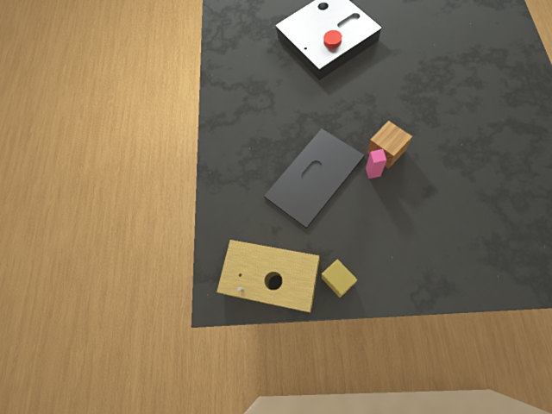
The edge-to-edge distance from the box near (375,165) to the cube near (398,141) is 0.9 cm.
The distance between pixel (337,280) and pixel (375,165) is 21.9 cm.
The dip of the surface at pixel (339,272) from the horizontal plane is 0°.
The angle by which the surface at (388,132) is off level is 0°.
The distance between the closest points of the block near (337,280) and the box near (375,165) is 18.2 cm.
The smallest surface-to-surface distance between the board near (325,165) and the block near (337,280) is 8.7 cm.
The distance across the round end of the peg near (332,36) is 4.0 cm.
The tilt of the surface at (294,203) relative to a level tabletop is 0°.
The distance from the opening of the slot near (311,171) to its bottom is 0.4 cm.
